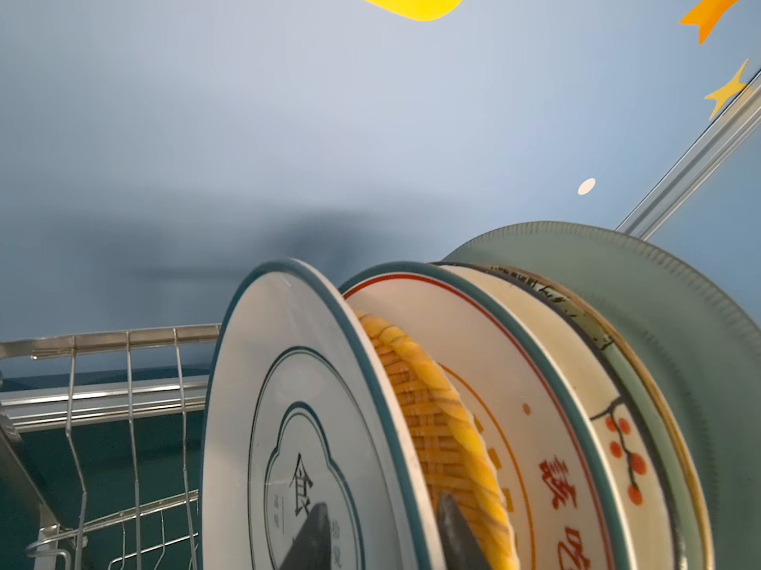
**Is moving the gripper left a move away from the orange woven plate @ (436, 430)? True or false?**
True.

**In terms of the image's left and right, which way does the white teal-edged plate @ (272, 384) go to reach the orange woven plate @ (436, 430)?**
right

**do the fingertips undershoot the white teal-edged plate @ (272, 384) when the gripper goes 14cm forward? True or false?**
False.

